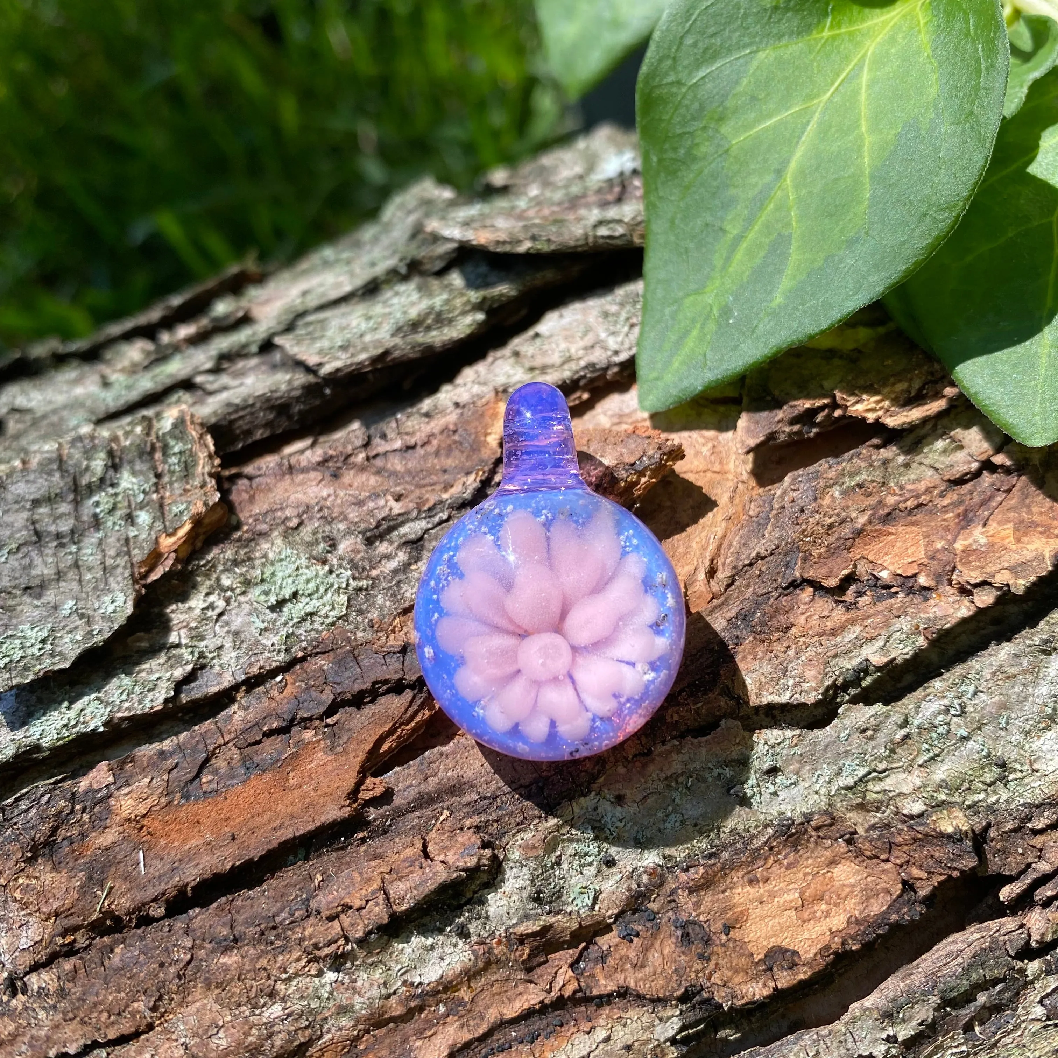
(1) With the gripper opened to 4 cm, will the blue glass pendant @ x=548, y=604 fit between the fingers? (yes/no)
Solution: Yes
(2) distance from camera to the blue glass pendant @ x=548, y=604? Use cm. No need to be exact.
Solution: Approx. 13 cm
(3) Give me the longest visible dimension of the blue glass pendant @ x=548, y=604. Use cm. No need to be exact.
Solution: Approx. 3 cm
